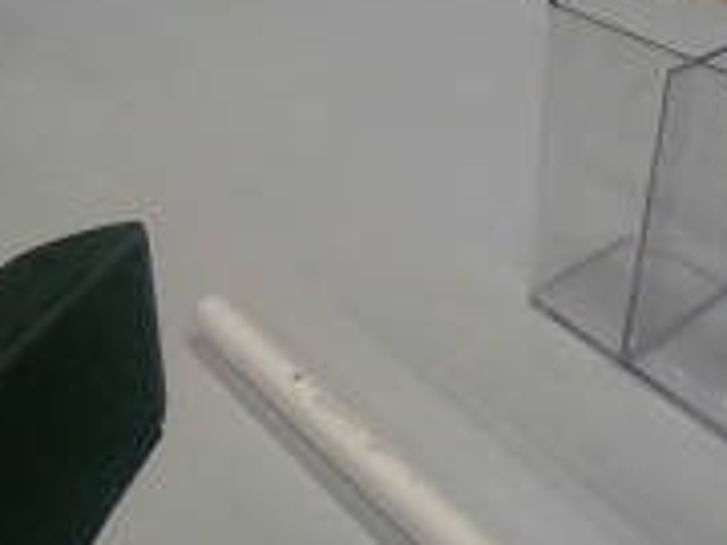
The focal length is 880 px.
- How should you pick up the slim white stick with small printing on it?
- Grip it gently across its width.
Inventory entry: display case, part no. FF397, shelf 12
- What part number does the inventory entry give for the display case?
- Part no. FF397
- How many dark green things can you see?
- There is one dark green thing in view.
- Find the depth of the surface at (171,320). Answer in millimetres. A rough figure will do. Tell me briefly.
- Close to 282 mm.
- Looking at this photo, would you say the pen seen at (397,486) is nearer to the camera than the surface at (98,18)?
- yep
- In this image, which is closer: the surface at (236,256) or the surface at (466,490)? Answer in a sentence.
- The surface at (466,490) is closer to the camera.
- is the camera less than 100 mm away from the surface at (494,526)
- nope
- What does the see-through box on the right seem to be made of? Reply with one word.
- Plastic
